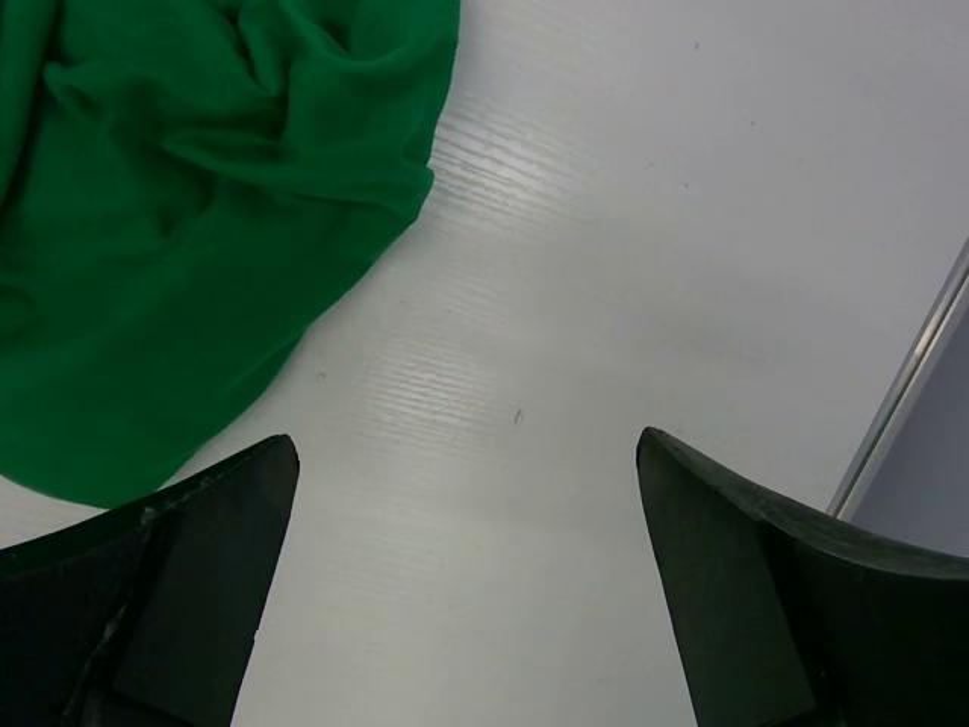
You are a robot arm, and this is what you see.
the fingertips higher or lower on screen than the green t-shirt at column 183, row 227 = lower
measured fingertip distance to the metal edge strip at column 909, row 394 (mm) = 293
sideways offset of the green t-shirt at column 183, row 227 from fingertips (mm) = left: 94
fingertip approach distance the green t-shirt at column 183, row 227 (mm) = 80
